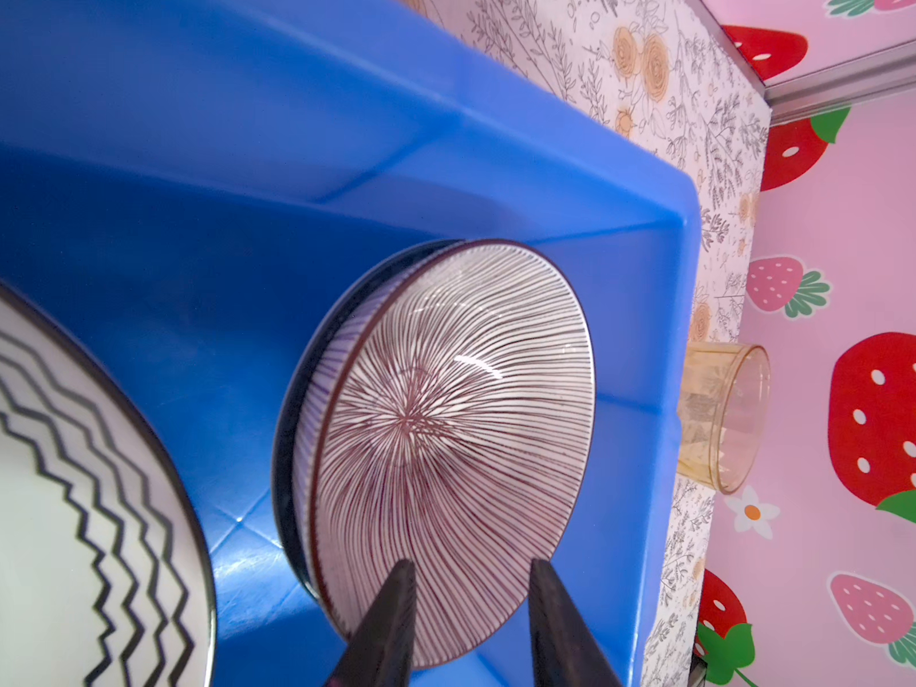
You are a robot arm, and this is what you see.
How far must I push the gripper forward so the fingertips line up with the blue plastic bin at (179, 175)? ~6.0 centimetres
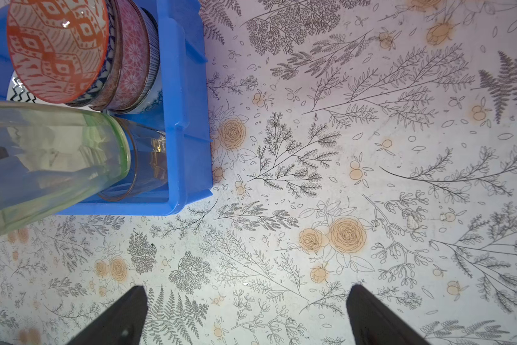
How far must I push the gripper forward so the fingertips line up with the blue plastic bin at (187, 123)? ~13.5 centimetres
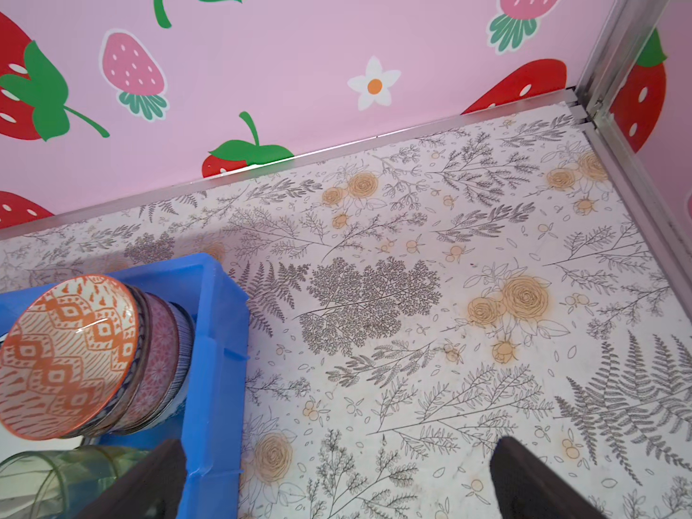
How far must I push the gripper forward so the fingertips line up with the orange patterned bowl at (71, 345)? ~16.9 centimetres
